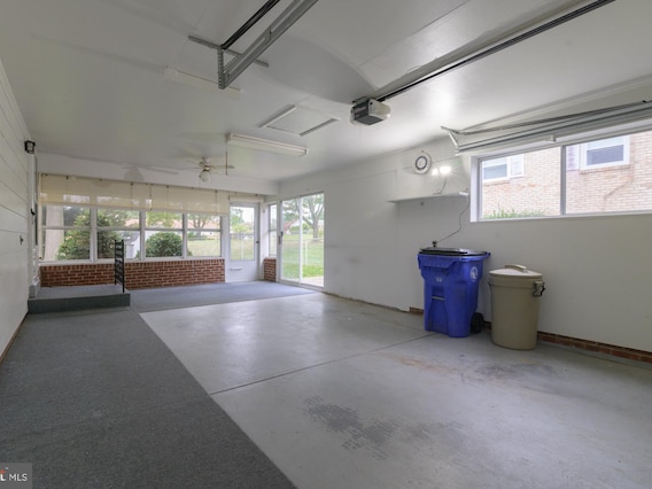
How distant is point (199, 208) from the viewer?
25.9 feet

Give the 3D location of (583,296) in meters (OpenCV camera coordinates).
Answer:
(2.77, 0.56, 3.50)

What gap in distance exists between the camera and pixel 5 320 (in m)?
3.06

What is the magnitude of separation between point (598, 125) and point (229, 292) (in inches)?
258

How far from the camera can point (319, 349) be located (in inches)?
137

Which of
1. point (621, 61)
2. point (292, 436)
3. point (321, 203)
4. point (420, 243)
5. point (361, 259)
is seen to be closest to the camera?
point (292, 436)

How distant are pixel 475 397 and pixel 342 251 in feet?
14.2

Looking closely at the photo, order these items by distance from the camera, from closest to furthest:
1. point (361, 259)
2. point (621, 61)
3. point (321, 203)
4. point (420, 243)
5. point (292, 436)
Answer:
point (292, 436), point (621, 61), point (420, 243), point (361, 259), point (321, 203)

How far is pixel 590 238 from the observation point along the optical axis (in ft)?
11.3

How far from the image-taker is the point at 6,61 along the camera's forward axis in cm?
276

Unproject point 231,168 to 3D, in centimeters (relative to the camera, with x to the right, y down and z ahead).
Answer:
(-208, -168, 696)

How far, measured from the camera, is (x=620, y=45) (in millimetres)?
2528

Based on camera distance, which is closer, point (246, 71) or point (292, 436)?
point (292, 436)

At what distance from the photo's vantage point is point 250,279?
29.4 feet

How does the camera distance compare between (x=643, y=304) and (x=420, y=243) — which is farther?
(x=420, y=243)

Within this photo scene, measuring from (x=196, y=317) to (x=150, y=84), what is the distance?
3.11 meters

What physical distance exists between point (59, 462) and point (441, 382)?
258 cm

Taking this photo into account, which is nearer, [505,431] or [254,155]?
[505,431]

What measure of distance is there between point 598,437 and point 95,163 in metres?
8.29

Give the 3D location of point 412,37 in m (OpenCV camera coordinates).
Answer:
(0.65, -1.56, 2.42)

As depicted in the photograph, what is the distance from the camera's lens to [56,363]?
2.90 m

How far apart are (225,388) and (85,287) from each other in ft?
16.5

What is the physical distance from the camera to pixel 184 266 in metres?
7.84
